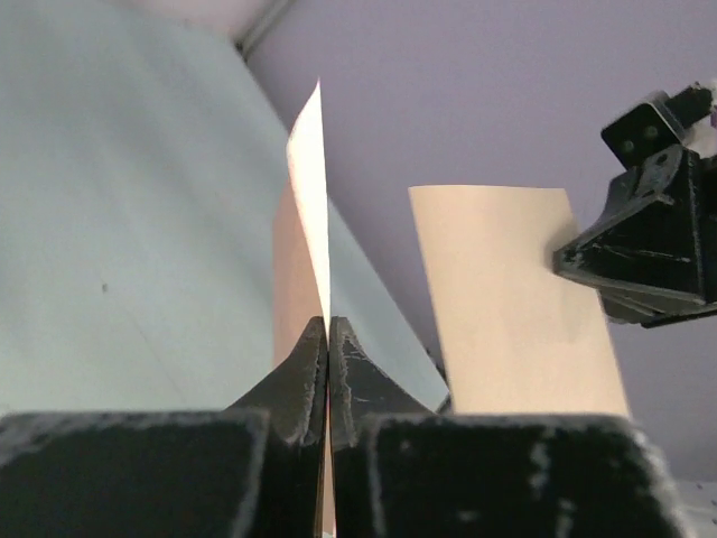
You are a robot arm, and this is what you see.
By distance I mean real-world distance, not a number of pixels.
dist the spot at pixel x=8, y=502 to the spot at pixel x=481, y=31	0.813 m
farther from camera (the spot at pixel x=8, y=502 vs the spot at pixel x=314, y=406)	The spot at pixel x=314, y=406
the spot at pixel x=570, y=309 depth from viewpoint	0.257 m
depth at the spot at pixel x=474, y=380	0.225 m
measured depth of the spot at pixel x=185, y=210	0.526 m
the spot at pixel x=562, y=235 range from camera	0.270 m
